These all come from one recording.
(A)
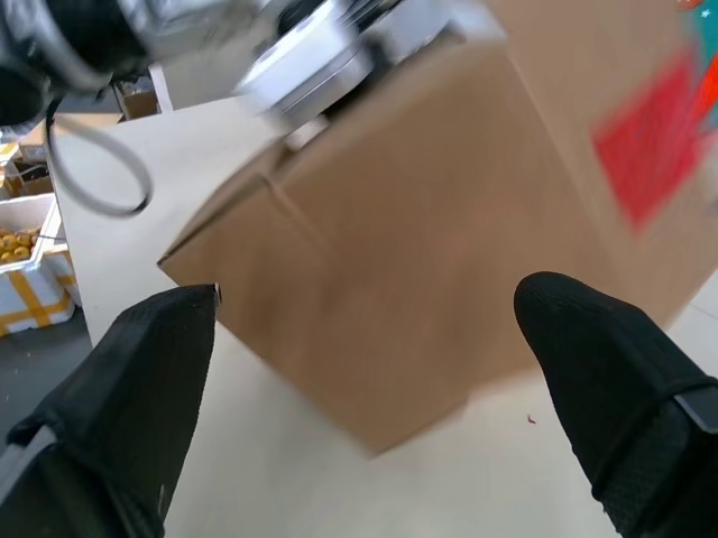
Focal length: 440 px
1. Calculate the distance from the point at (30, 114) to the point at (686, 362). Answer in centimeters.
35.0 centimetres
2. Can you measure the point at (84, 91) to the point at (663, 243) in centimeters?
32.9 centimetres
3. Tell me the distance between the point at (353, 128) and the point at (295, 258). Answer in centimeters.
4.4 centimetres
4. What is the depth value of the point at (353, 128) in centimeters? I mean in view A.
13.3 centimetres
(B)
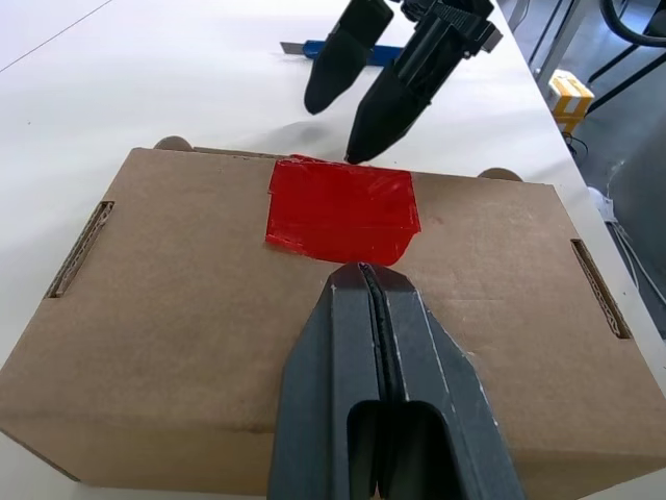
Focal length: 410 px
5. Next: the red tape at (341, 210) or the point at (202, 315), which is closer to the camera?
the point at (202, 315)
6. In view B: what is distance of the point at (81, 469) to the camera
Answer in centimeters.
10.7 centimetres
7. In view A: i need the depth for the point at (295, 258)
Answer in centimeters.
13.7 centimetres
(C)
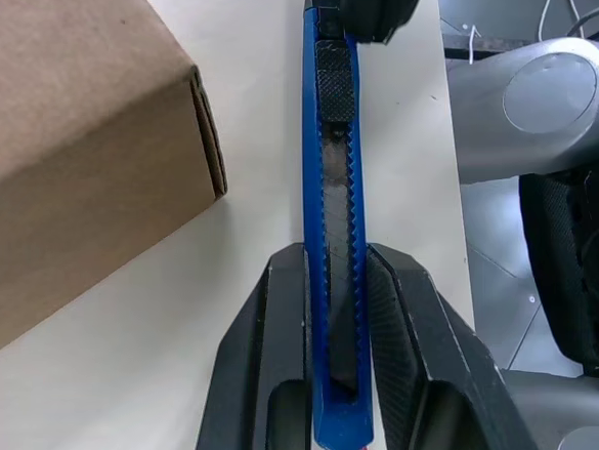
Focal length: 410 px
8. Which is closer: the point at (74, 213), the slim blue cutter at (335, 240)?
the point at (74, 213)
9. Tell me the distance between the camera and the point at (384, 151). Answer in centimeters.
12.2 centimetres
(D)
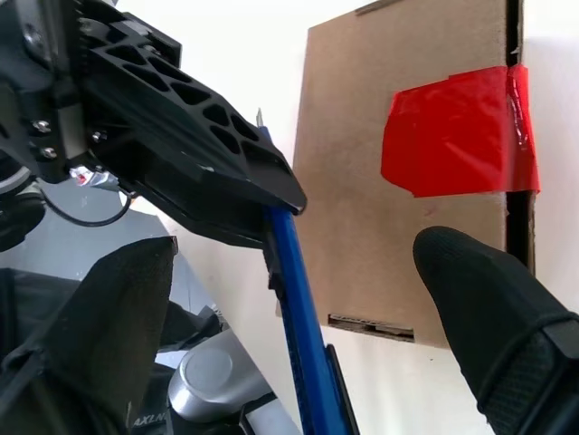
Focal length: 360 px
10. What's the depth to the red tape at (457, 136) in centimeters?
12.2 centimetres
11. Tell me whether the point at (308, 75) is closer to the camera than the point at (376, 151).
no
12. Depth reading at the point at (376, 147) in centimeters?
14.2 centimetres
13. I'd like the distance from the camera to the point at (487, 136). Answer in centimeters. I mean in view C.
27.7 centimetres
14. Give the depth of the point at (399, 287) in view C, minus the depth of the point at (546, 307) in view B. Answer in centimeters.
-3.7 centimetres
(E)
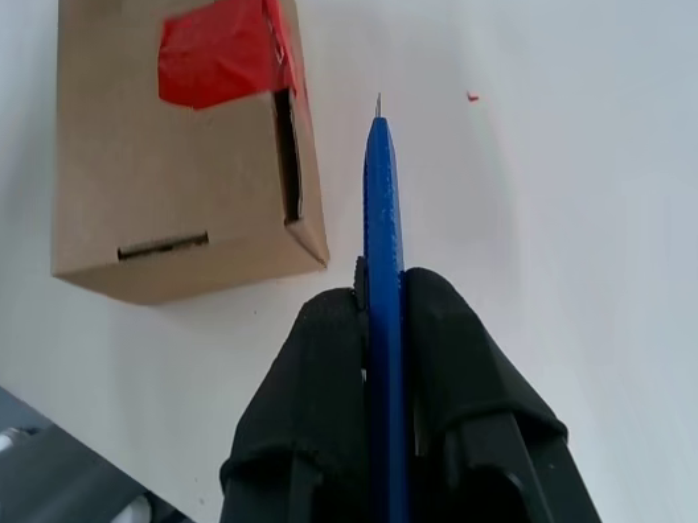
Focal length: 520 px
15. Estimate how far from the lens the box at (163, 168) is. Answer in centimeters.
18.8 centimetres
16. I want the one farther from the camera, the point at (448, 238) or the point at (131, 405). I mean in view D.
the point at (448, 238)
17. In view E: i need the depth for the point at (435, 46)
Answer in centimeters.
23.9 centimetres
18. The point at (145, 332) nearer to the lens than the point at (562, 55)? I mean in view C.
yes
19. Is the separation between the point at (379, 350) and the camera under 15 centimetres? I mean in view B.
yes
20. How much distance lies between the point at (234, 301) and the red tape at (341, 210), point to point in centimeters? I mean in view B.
4.4 centimetres
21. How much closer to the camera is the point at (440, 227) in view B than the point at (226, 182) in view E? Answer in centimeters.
5.1 centimetres
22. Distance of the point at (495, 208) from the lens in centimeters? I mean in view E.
21.4 centimetres
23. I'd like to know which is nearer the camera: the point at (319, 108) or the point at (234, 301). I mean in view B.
the point at (234, 301)
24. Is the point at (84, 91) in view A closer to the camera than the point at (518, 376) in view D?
no
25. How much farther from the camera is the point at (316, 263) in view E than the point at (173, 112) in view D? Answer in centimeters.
11.8 centimetres
